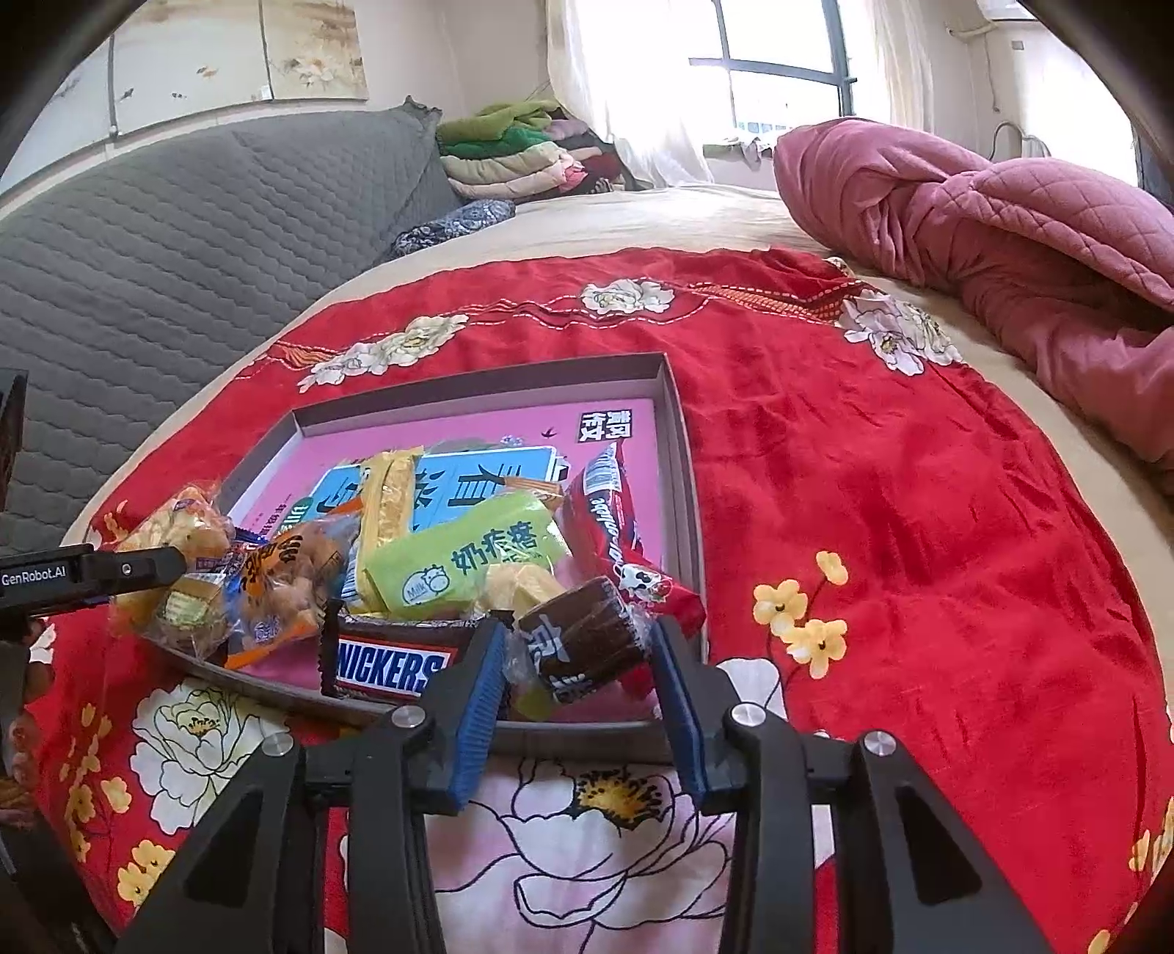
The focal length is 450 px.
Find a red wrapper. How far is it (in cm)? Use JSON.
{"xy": [613, 514], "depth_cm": 16.9}
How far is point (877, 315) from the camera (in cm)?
31.4
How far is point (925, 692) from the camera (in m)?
0.111
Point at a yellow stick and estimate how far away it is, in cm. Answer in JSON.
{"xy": [389, 500], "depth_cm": 19.5}
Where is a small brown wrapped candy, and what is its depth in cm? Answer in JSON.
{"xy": [584, 639], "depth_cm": 11.0}
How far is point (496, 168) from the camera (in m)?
1.379
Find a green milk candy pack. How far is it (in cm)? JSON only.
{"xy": [470, 566], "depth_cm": 16.2}
